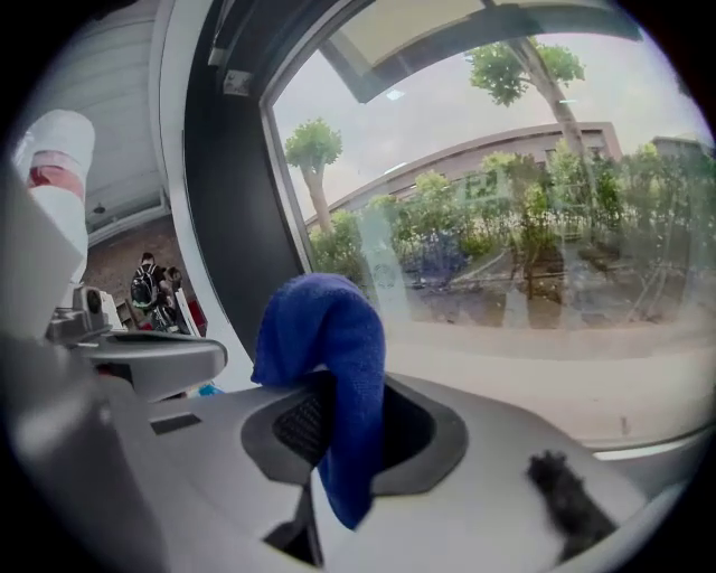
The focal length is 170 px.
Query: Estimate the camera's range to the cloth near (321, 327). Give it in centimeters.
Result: 8.3
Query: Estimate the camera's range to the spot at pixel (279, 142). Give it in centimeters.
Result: 19.9
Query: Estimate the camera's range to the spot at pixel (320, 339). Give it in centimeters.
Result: 8.3
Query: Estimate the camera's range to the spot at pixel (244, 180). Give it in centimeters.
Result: 17.5
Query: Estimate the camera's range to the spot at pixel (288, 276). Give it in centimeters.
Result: 23.0
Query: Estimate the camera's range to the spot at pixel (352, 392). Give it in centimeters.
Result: 7.1
